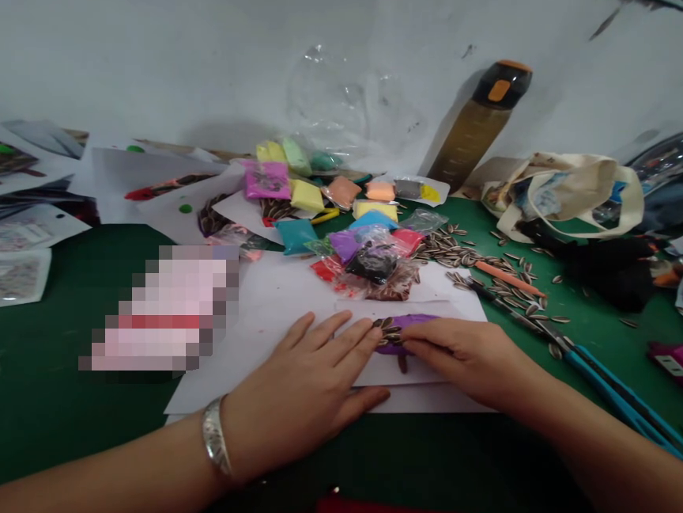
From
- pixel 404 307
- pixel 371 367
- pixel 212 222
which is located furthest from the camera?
pixel 212 222

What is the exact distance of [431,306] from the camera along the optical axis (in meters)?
0.277

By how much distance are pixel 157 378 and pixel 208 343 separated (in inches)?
1.98

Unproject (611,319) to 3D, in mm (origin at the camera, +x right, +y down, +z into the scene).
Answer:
(376, 116, 289)

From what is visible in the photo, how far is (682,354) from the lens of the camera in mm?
228

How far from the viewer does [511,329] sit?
273 millimetres

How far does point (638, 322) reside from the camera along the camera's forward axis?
11.11 inches

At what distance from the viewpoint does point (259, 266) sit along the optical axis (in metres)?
0.307

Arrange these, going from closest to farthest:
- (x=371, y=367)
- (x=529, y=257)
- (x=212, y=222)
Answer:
1. (x=371, y=367)
2. (x=212, y=222)
3. (x=529, y=257)

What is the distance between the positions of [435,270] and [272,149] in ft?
1.114

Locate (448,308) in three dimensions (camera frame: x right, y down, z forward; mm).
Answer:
(129, 82, 275)

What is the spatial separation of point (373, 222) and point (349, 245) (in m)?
0.064

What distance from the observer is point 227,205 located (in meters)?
0.329

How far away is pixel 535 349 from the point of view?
255 millimetres

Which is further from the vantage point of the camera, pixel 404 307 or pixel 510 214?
pixel 510 214

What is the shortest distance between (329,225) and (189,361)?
0.256 metres

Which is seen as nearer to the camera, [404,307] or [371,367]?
[371,367]

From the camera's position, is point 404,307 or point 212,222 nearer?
point 404,307

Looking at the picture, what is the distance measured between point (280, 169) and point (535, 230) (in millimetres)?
419

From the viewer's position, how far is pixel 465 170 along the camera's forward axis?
425 mm

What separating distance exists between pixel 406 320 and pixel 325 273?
119mm

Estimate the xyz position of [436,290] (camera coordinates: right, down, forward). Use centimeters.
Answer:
(12.3, 5.8, 29.9)

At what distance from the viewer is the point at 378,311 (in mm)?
273
